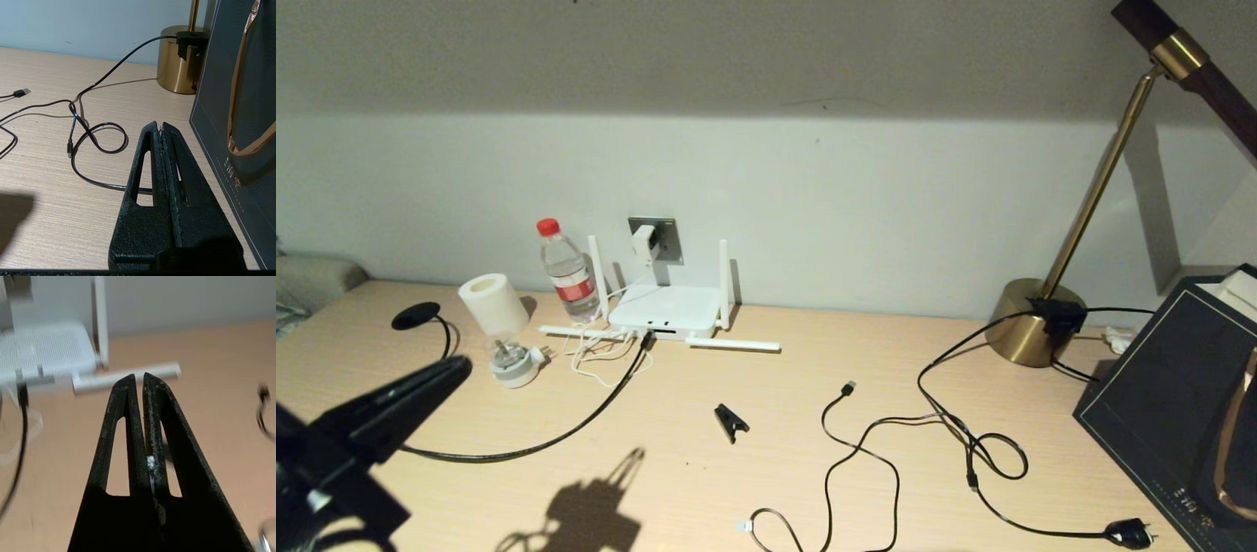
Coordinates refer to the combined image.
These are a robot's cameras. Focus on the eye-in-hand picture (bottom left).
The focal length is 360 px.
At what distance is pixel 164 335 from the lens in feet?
2.32

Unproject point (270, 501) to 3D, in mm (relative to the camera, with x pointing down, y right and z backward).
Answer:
(104, 155, -449)

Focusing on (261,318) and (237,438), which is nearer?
(237,438)

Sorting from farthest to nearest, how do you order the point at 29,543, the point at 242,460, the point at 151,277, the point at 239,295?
the point at 239,295
the point at 151,277
the point at 242,460
the point at 29,543

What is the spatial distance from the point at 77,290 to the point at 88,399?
18.0 centimetres

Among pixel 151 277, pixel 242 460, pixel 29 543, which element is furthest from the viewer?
pixel 151 277

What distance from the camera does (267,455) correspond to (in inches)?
19.74

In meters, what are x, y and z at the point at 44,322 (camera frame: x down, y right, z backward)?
(-0.154, -0.160, -0.605)

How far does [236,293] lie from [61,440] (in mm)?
443

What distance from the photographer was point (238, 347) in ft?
2.28

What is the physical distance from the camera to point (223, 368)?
2.096 ft

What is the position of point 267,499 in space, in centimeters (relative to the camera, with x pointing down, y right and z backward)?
(10.3, 15.2, -44.9)

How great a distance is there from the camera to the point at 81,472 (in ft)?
1.51

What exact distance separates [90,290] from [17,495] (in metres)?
0.35

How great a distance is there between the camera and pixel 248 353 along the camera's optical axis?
2.230 ft

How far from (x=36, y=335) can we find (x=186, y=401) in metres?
0.27

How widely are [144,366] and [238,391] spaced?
0.526 ft

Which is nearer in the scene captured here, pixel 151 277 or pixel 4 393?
pixel 4 393

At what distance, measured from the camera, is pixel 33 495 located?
434 mm

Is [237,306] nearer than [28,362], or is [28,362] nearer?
[28,362]

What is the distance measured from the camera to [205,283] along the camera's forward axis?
661 mm

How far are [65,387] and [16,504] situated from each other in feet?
0.67

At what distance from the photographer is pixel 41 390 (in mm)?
558
